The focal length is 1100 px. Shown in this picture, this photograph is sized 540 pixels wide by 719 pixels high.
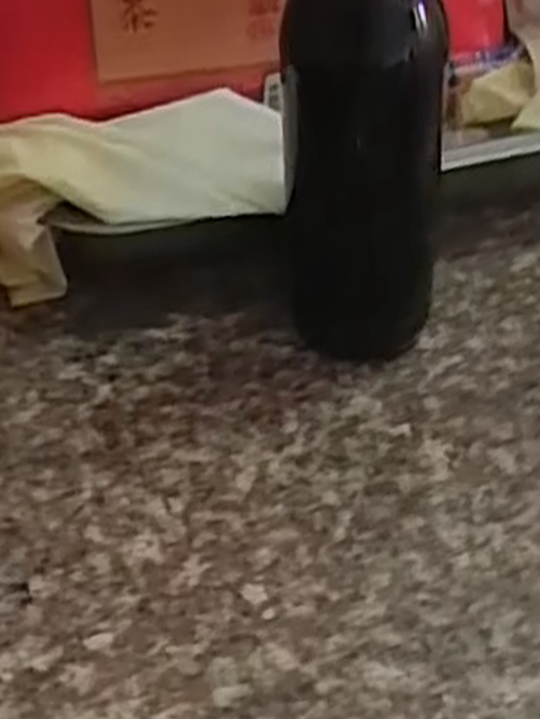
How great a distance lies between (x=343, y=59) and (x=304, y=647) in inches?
8.24

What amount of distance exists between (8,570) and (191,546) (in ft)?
0.22

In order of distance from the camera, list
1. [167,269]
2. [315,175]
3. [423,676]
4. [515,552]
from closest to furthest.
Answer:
[423,676], [515,552], [315,175], [167,269]

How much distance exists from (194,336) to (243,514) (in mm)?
108

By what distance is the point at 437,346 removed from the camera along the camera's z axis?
18.65 inches

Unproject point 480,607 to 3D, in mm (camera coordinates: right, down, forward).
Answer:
(73, 86, 373)

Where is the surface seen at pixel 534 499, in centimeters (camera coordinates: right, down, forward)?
(10.0, 5.3, 40.9)

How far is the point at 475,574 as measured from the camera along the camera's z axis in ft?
1.26

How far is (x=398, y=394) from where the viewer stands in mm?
455

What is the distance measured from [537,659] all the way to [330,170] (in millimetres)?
211

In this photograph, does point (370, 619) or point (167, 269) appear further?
point (167, 269)

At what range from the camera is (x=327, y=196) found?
0.47 m

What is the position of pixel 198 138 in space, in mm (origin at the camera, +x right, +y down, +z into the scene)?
(-31, -96, 492)

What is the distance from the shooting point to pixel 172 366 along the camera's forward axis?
47.6cm

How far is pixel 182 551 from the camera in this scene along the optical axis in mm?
398

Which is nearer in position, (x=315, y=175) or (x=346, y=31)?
(x=346, y=31)

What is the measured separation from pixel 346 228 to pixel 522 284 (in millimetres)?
86

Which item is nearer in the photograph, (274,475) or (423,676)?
(423,676)

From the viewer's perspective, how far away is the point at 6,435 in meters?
0.45

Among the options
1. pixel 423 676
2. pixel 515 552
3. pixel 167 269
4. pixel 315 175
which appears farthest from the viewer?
pixel 167 269

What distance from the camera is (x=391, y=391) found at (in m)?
0.46

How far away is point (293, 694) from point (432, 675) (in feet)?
0.15

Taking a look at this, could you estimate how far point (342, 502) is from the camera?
41.2 cm
